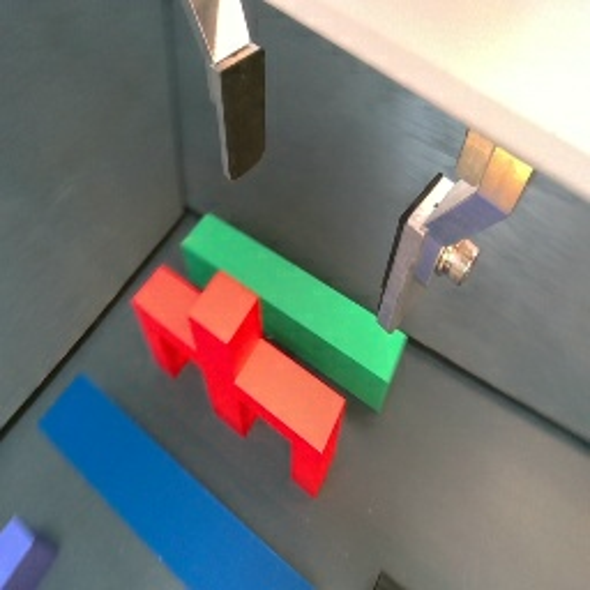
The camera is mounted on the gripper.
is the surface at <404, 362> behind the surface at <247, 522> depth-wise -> Yes.
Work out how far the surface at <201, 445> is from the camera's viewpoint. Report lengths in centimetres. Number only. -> 27.5
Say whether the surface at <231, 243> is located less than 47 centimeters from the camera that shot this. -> Yes.
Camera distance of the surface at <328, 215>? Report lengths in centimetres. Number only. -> 33.5
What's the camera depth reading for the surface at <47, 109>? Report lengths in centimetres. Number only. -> 30.4
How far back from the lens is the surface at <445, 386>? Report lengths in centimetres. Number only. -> 30.0
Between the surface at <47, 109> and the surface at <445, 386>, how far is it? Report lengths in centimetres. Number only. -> 38.0
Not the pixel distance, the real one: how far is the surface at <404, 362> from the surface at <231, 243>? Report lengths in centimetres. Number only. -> 17.1
